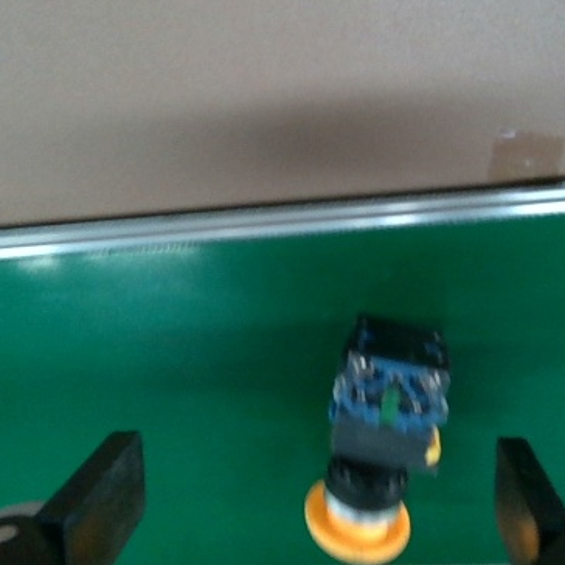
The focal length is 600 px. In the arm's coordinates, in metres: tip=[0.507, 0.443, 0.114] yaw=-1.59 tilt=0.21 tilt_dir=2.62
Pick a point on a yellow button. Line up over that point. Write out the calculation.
Yellow button: pixel (382, 435)
Spot straight below the gripper: (338, 396)
Offset right in the image ~ 0.014 m
Offset up in the image ~ -0.010 m
Image right, in the arm's axes = (cos(yaw), sin(yaw)) = (cos(-1.59), sin(-1.59)) = (-0.019, -1.000)
Image up, in the arm's axes = (-sin(yaw), cos(yaw)) = (1.000, -0.019)
Move = offset right * image right + offset up * image up = 0.014 * (-0.019, -1.000) + (-0.010) * (1.000, -0.019) = (-0.010, -0.014) m
Goal = tip + move = (0.507, 0.443) + (-0.010, -0.014) = (0.497, 0.429) m
Length of the move = sqrt((-0.010)**2 + (-0.014)**2) = 0.017 m
Already lined up (within 0.02 m)? 0.017 < 0.02, so yes
